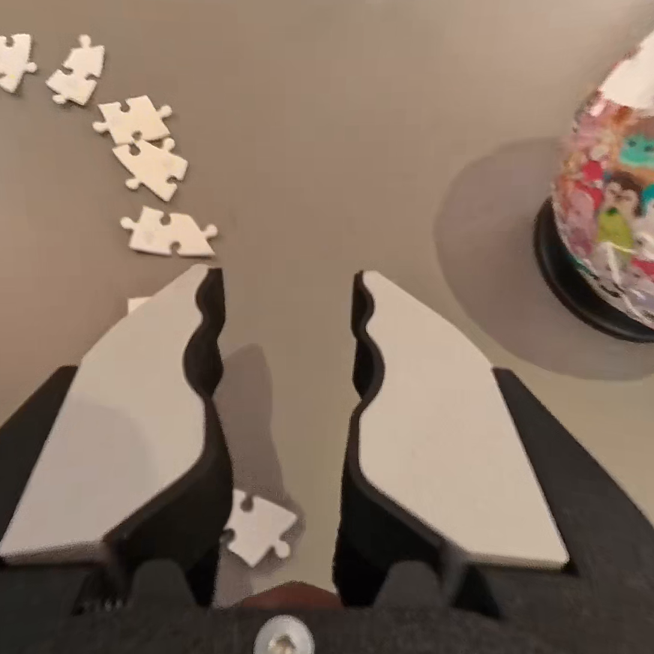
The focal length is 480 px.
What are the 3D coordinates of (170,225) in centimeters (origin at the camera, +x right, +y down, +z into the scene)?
(-7.7, -5.0, 22.8)

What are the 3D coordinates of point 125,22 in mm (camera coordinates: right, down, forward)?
(-116, -174, 262)

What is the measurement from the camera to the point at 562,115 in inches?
10.91

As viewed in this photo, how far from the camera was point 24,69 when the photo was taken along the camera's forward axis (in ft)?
0.797

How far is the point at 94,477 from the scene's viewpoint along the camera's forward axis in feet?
0.225

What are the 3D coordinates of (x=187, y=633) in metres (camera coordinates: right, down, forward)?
(-0.015, 0.032, 0.050)

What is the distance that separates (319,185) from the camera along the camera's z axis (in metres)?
0.246

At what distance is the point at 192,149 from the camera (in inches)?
9.59

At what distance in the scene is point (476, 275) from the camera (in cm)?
24.2

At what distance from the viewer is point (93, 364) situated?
88 millimetres

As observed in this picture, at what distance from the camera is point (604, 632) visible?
5.8cm

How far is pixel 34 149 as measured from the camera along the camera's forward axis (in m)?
0.232
